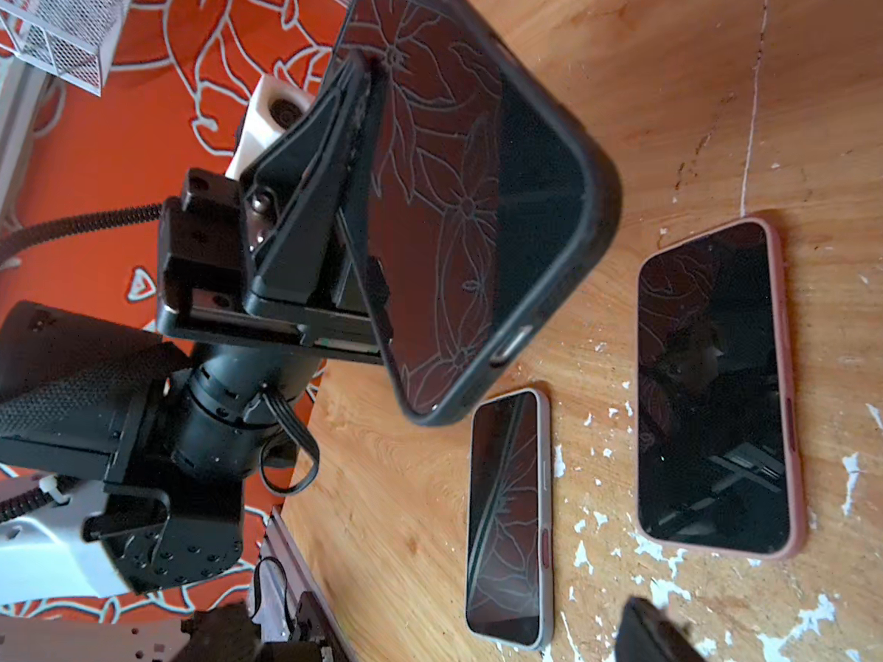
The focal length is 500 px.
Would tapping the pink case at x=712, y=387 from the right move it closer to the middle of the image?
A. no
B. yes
B
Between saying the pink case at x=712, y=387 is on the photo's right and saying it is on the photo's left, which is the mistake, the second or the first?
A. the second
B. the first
A
